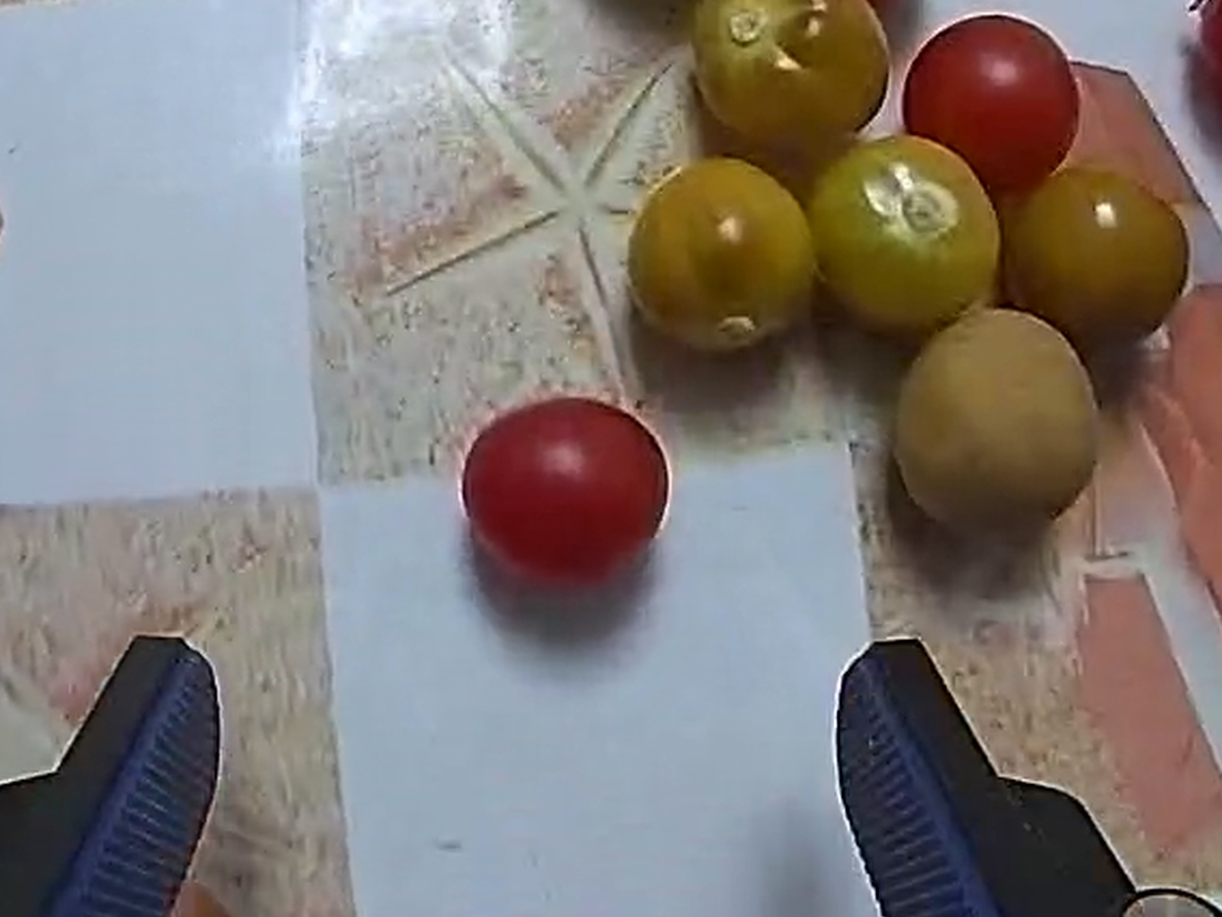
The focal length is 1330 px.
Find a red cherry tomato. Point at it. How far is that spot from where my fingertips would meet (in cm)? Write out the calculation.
Where the fingertips would meet: at (518, 666), depth: about 13.1 cm
Red cherry tomato: at (562, 487), depth: about 14.0 cm
Ahead = object depth - fingertip depth = 14.0 - 13.1 = 0.9 cm
Right of the fingertips: about 0.5 cm
Down from the fingertips: about -1.7 cm
Straight-line distance = sqrt(ahead^2 + right^2 + down^2) = sqrt(0.9^2 + 0.5^2 + (-1.7)^2) = 2.0 cm
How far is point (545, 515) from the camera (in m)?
0.141
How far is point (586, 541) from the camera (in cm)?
14.1
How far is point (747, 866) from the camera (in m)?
0.149
